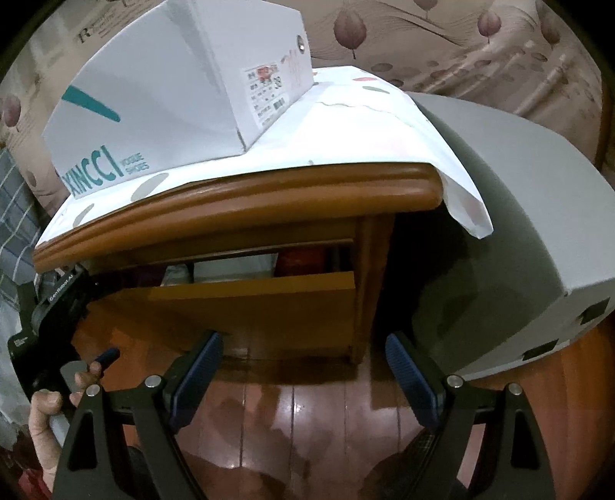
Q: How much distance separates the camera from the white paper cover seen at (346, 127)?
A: 125 millimetres
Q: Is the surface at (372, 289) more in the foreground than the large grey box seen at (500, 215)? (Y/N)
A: N
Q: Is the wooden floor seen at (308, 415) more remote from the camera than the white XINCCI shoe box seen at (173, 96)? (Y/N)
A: Y
